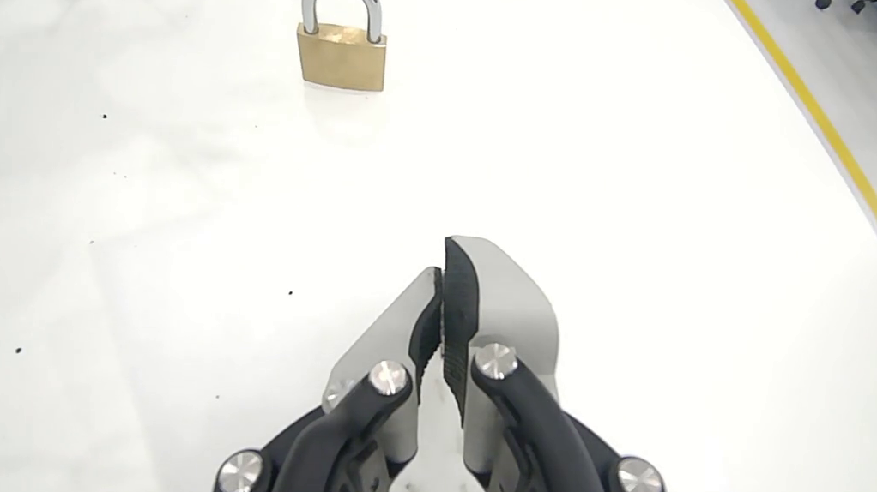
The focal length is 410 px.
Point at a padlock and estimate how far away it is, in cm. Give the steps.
Pixel: (341, 53)
Edge pixels: (298, 26), (382, 32)
Apparent size = sqrt((382 - 298)^2 + (32 - 26)^2) = 84 px
Real size ≈ 4.2 cm
Depth = focal length * real size / apparent size = 410 * 4.2 / 84 = 20.5 cm
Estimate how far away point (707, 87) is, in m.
0.270
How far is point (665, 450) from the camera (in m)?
0.179
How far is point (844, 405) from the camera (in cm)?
20.3
